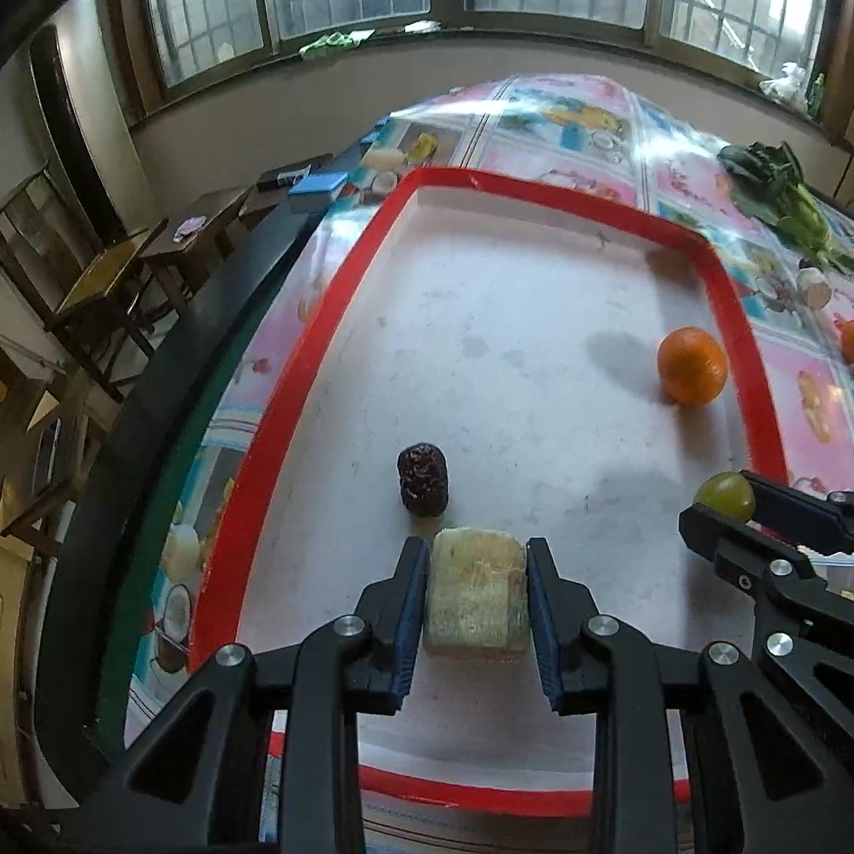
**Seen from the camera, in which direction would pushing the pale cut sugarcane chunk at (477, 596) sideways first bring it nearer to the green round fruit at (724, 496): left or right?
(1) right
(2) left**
1

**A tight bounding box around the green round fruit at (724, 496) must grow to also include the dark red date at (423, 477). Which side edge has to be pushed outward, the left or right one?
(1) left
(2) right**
1

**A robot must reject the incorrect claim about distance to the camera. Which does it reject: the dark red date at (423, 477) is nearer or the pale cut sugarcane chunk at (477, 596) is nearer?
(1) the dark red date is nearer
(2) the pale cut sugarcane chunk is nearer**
1

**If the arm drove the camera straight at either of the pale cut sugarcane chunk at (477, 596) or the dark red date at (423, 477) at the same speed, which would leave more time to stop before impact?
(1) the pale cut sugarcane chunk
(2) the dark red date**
2

